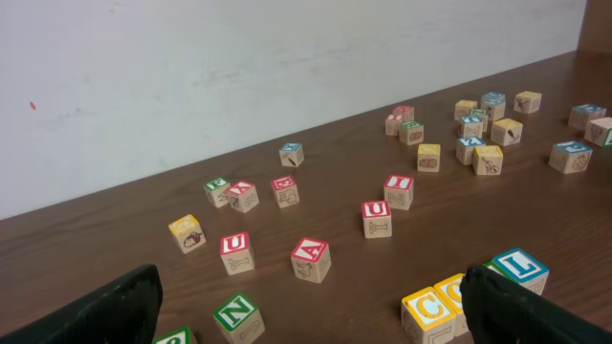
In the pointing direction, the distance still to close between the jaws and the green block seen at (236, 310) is 11.1 centimetres.
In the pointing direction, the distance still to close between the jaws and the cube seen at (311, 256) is 16.0 centimetres.
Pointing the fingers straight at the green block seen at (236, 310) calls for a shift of 5.9 centimetres left and 14.5 centimetres down.
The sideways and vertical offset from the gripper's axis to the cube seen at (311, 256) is 0.4 centimetres right and 13.0 centimetres down.
